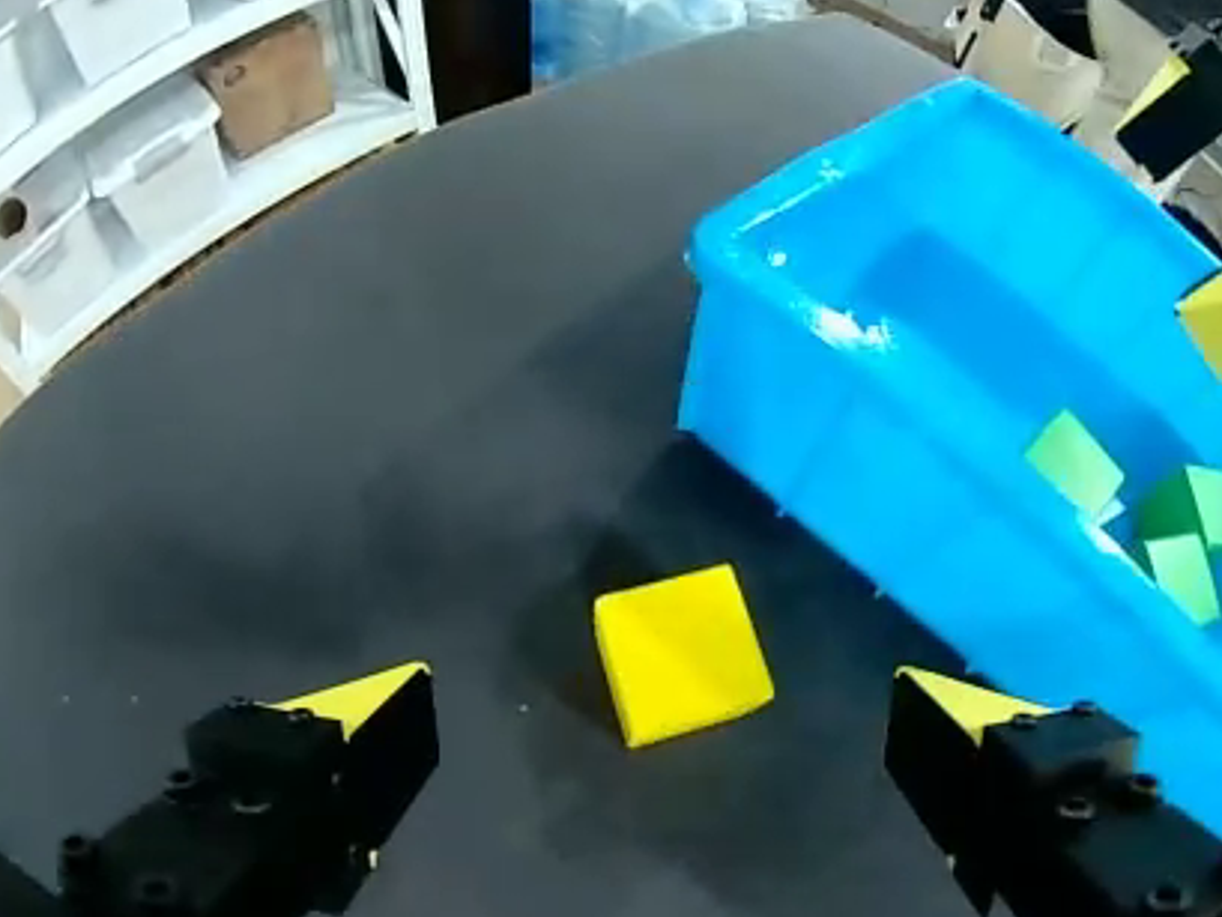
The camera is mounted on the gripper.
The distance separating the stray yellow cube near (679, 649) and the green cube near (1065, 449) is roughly 11.9 cm.
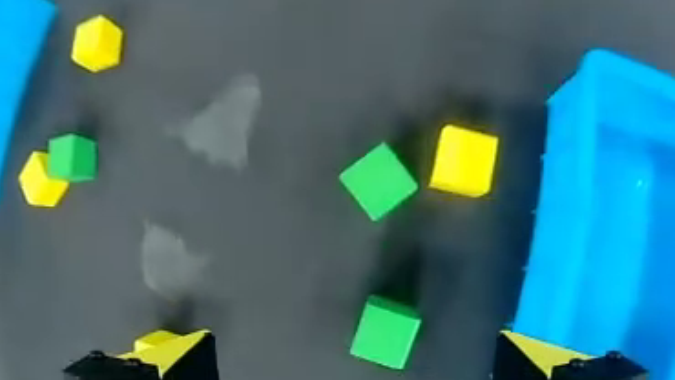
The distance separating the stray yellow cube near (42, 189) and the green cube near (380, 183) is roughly 25.6 cm.
